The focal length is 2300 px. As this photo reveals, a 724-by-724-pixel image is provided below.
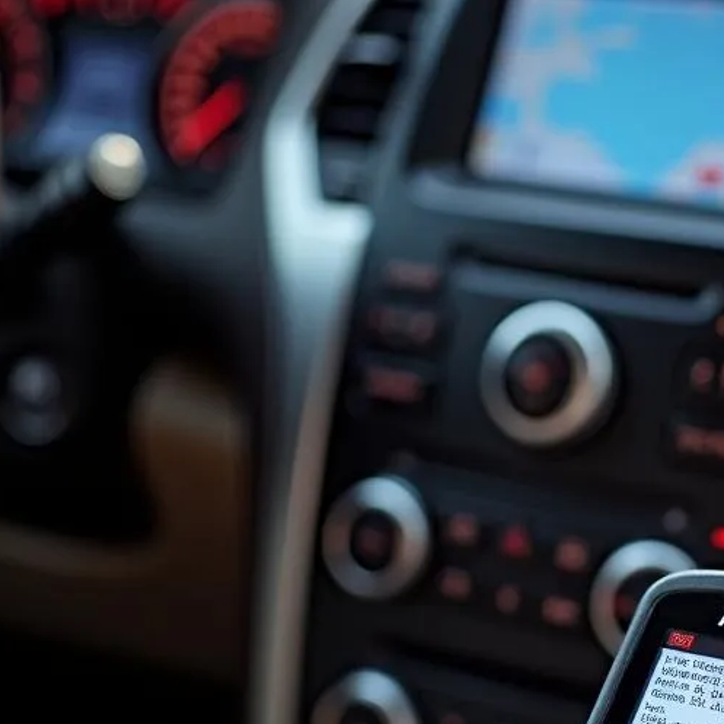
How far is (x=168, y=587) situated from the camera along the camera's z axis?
163cm

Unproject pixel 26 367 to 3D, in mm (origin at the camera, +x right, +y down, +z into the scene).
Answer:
(-222, 4, 1531)

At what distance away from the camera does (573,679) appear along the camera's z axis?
127cm

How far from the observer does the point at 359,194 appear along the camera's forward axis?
140cm

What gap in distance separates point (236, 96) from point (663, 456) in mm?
447

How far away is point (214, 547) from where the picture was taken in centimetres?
157

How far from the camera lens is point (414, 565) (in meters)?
1.31

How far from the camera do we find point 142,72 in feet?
5.21

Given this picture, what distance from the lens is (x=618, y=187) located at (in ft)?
4.26

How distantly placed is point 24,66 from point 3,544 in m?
0.34

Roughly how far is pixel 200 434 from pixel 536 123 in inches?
13.2

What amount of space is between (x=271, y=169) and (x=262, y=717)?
339 mm

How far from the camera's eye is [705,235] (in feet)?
4.08

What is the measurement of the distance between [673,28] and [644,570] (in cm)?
31

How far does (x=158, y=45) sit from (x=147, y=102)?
40 mm

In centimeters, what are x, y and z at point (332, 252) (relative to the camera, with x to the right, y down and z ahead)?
(-2, -7, 138)

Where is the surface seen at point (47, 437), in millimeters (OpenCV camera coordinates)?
(-209, 50, 1536)

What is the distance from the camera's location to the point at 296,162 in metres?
1.43
